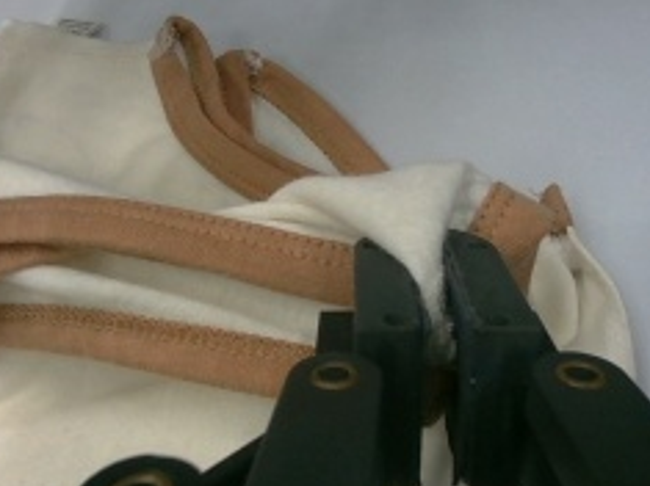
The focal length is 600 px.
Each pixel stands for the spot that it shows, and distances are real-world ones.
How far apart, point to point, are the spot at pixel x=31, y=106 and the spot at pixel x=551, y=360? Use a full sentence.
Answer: The distance separating the spot at pixel x=31, y=106 and the spot at pixel x=551, y=360 is roughly 20.0 centimetres.
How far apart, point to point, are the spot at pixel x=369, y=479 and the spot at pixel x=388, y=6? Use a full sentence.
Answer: The distance separating the spot at pixel x=369, y=479 and the spot at pixel x=388, y=6 is roughly 17.4 centimetres.
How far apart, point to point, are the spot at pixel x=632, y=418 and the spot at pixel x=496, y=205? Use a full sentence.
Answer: The distance separating the spot at pixel x=632, y=418 and the spot at pixel x=496, y=205 is roughly 7.5 centimetres.
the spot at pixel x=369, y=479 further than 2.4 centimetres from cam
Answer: Yes
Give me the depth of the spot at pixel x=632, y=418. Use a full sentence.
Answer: The estimated depth of the spot at pixel x=632, y=418 from the camera is 6.0 centimetres.
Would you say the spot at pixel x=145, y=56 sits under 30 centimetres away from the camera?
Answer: Yes
